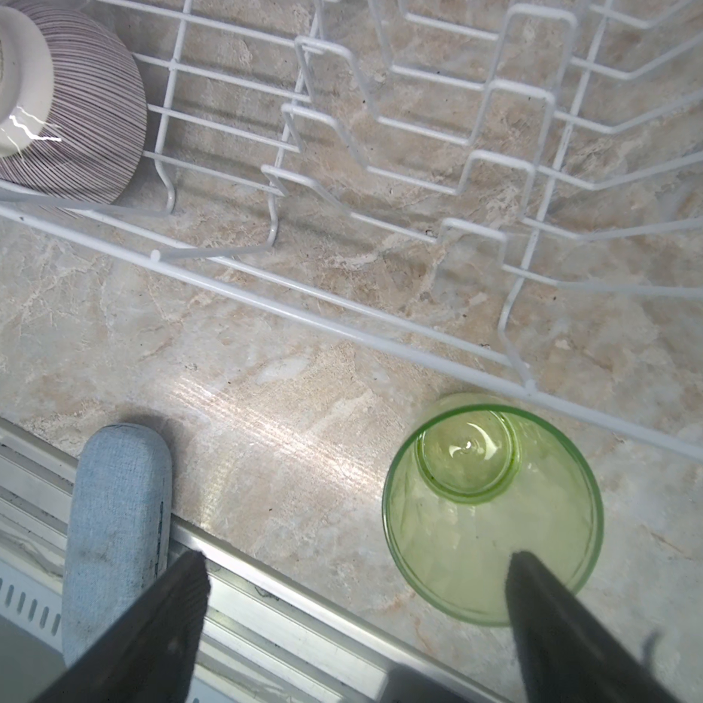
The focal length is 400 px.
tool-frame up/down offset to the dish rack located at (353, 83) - 0.11 meters up
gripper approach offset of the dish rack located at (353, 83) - 0.22 meters
